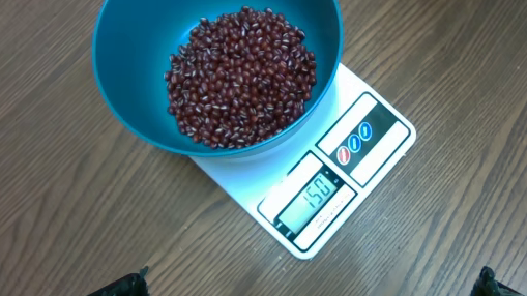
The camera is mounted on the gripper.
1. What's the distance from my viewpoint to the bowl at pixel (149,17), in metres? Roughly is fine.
The bowl at pixel (149,17) sits about 0.26 m away.
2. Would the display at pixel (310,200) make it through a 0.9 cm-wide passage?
no
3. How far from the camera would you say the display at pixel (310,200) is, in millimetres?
The display at pixel (310,200) sits about 282 mm away.
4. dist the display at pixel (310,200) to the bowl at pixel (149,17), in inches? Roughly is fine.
I get 8 in.
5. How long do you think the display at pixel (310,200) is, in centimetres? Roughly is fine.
Around 5 cm, longest side.
